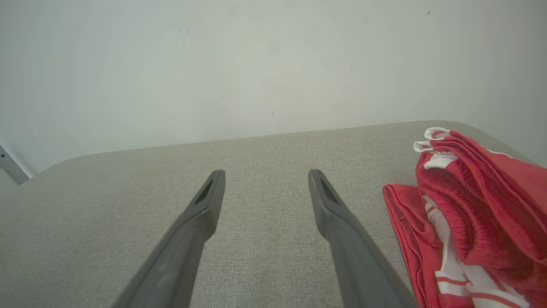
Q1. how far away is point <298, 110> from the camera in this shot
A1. 58.5 centimeters

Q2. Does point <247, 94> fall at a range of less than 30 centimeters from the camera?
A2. No

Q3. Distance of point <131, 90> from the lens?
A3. 59.4 centimeters

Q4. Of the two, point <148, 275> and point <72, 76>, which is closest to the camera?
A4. Point <148, 275>

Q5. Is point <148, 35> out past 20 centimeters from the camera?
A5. Yes

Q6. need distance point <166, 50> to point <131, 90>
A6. 17.0 centimeters

